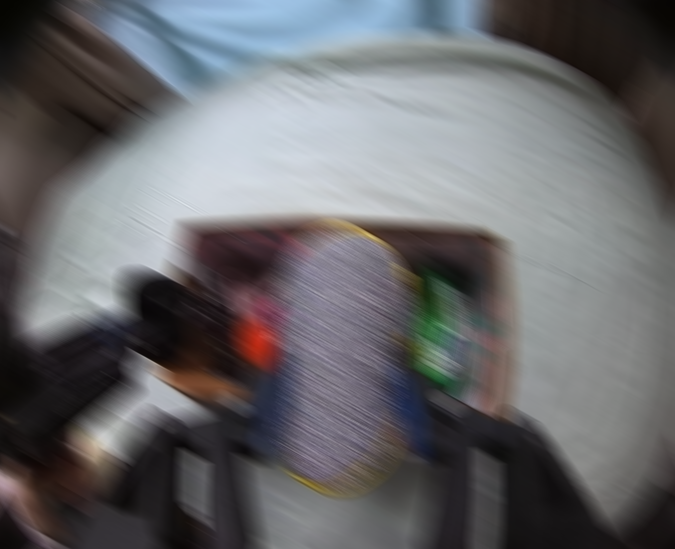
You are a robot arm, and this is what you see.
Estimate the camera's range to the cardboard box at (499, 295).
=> 6.5 inches
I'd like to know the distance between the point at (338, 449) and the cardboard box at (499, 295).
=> 6.1 inches
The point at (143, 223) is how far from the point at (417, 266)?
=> 21.8 inches
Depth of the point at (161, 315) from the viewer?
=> 5.6 inches
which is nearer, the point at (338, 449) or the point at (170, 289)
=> the point at (338, 449)
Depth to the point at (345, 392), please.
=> 3.5 inches
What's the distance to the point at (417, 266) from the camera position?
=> 9.4 inches
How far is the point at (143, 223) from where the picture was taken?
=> 17.3 inches
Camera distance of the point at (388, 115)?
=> 13.4 inches
